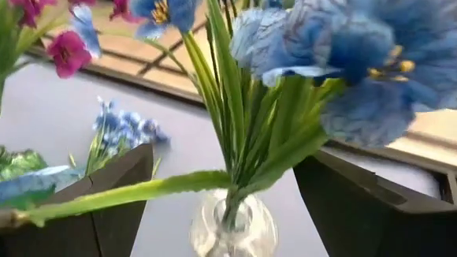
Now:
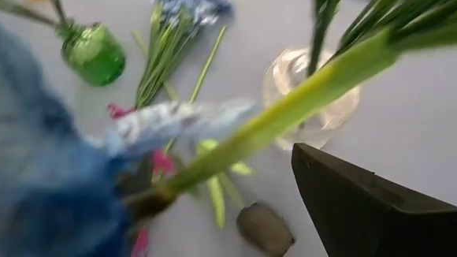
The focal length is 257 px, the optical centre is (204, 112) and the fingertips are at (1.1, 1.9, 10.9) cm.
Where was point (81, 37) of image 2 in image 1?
[9, 165]
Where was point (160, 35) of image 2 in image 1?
[97, 164]
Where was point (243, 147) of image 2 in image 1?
out of view
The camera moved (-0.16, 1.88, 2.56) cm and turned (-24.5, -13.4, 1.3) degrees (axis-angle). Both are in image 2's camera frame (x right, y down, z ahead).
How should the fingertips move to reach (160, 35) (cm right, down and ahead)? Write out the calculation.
Same point in image 1: (97, 164)
Lens distortion: small
With the camera's turn undone = (97, 164) rotated by (24.5, 13.4, -1.3) degrees = (163, 54)
Disparity in y = 54 − 35 = 19 px
Pixels from centre = 54 − 112 = -58 px
Depth = (focal length × move down − pixels from centre × move ahead) / disparity = (257 × 1.88 − (-58) × 2.56) / 19 = (483.16 − (-148.48)) / 19 = 631.64 / 19 = 33.2 cm
Right of the camera = (x − centre x) × depth / focal length = (160 − 204) × 33.2 / 257 = -5.7 cm
Down from the camera = (y − centre y) × depth / focal length = (35 − 112) × 33.2 / 257 = -9.9 cm
From the fingertips = (right, down, depth) − fingertips = (-5.7, -9.9, 33.2) − (1.1, 1.9, 10.9) = (-6.8, -11.8, 22.3) cm
Between the fingers? no
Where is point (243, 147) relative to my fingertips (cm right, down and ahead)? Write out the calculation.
Same point in image 1: out of view, so can't triangulate
Estimated depth ≈ 10.6 cm
Right of the camera = (x − centre x) × depth / focal length = (243 − 204) × 10.6 / 257 = 1.6 cm
Down from the camera = (y − centre y) × depth / focal length = (147 − 112) × 10.6 / 257 = 1.4 cm
From the fingertips = (right, down, depth) − fingertips = (1.6, 1.4, 10.6) − (1.1, 1.9, 10.9) = (0.5, -0.5, -0.3) cm
Between the fingers? yes
